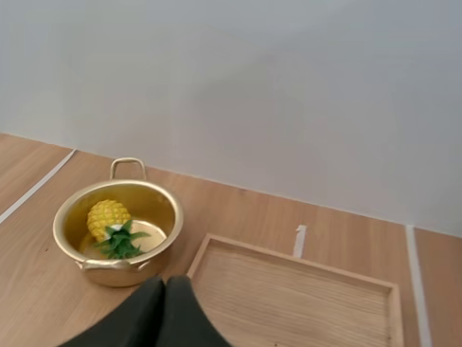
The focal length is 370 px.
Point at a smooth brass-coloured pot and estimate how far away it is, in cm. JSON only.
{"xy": [152, 206], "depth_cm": 53.8}
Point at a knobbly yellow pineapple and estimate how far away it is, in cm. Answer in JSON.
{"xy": [108, 212], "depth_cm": 50.9}
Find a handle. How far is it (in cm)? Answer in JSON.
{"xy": [121, 160], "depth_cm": 65.7}
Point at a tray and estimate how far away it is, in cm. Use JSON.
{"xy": [321, 326], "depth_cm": 45.9}
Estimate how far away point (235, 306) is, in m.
0.477
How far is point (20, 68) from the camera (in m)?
0.622
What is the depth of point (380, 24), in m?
0.435
